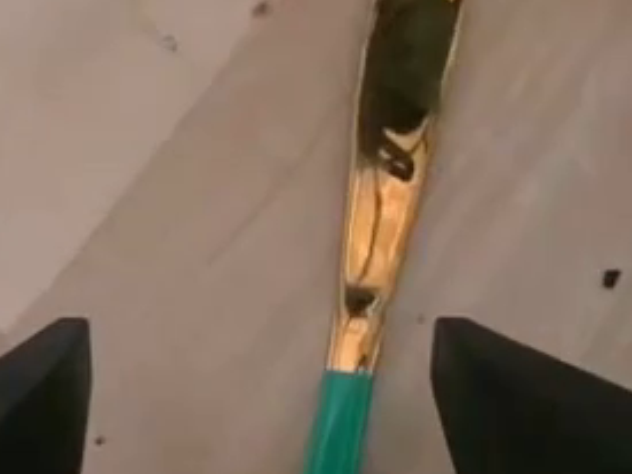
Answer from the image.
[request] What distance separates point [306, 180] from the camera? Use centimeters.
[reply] approximately 15.7 cm
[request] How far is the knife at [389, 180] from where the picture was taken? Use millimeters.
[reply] approximately 155 mm
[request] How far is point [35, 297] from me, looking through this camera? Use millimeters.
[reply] approximately 148 mm
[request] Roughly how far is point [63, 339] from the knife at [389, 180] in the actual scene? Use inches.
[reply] approximately 3.2 in
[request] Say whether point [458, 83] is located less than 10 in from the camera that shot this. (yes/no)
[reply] yes
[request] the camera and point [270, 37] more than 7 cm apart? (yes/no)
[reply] yes
